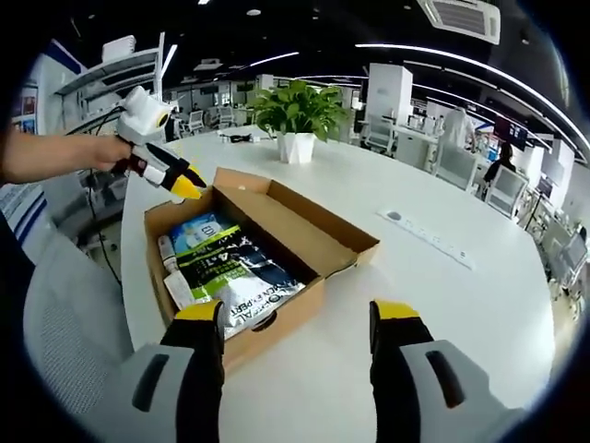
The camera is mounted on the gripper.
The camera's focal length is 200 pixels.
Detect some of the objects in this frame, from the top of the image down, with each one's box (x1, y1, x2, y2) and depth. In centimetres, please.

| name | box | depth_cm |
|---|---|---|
| green potted plant | [252, 80, 347, 163] | 58.3 |
| white office chair | [218, 107, 236, 128] | 490.4 |
| white office chair | [188, 111, 205, 134] | 435.9 |
| white office chair | [365, 115, 394, 154] | 281.5 |
| brown cardboard box | [145, 168, 379, 371] | 29.7 |
| white power strip | [378, 210, 475, 270] | 45.6 |
| white tube | [158, 235, 179, 273] | 28.0 |

